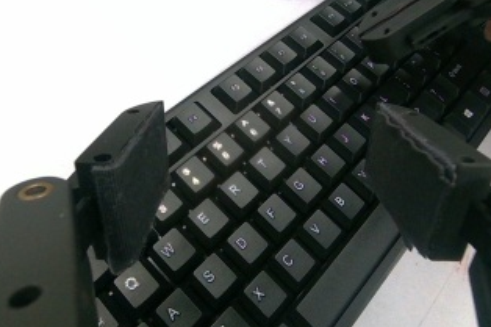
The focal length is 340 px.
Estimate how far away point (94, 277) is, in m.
0.13
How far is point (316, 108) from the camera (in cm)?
17.7
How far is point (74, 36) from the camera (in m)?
0.21
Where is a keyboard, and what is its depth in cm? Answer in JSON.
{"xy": [274, 251], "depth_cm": 14.7}
